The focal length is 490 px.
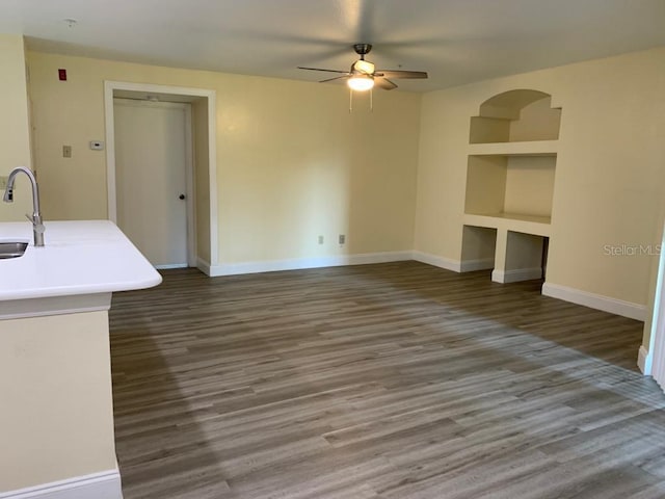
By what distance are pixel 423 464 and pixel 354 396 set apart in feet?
2.35

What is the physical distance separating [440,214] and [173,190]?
3625 millimetres

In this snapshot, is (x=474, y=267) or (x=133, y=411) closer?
(x=133, y=411)

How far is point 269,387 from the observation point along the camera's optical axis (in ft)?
9.65

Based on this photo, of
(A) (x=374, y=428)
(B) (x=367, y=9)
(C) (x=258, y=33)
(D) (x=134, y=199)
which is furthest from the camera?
(D) (x=134, y=199)

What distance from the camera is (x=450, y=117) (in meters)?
6.50

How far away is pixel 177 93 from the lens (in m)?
5.48

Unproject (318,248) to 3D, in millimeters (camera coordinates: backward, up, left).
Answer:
(-6586, 7, 190)

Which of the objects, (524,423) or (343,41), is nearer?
(524,423)

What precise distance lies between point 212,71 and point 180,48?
1.04 m

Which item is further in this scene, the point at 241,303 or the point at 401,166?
the point at 401,166

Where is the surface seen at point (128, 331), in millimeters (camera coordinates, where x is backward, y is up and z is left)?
(-3889, -653, 1633)

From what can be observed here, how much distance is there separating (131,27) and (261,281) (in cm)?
294

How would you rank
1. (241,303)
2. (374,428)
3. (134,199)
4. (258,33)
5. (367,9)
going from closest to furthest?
(374,428), (367,9), (258,33), (241,303), (134,199)

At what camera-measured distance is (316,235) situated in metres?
6.53

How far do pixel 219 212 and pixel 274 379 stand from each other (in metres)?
3.26

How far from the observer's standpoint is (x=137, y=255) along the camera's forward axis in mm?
2076

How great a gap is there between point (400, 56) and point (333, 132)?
1845mm

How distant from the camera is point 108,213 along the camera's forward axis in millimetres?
5312

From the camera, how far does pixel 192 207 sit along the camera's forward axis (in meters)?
6.40

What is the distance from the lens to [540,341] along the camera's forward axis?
3.88 meters

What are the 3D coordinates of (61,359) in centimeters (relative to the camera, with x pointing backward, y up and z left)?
(-172, -39, 96)

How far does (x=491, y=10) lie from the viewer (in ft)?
10.9
